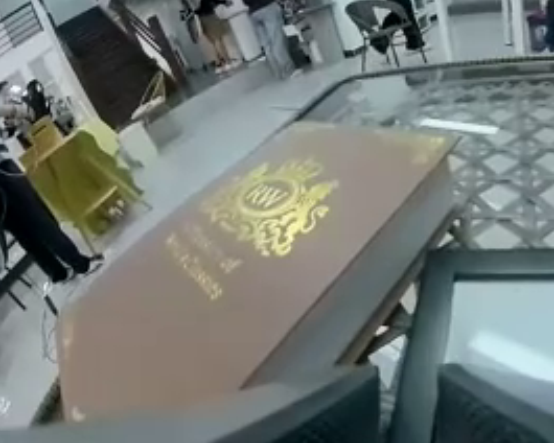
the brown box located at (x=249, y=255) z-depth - 144 millimetres
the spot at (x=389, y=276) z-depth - 138 millimetres
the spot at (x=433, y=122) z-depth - 274 millimetres
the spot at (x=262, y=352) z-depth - 104 millimetres
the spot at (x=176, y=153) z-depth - 3151 millimetres
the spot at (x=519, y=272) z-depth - 116 millimetres
